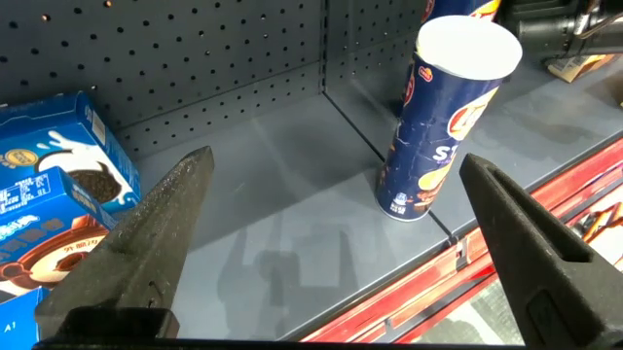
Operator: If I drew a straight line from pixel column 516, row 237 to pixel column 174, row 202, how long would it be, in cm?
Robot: 10.0
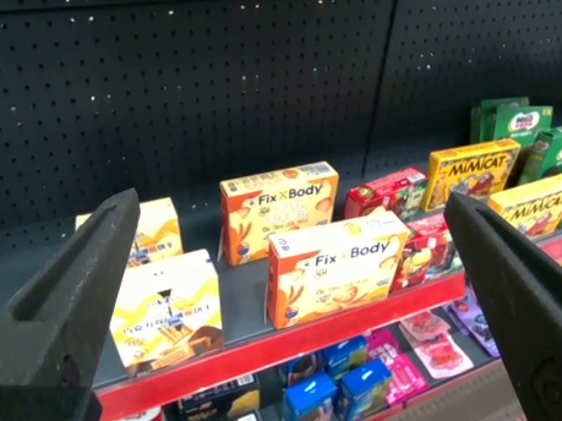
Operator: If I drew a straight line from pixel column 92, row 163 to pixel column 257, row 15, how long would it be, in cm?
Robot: 32.9
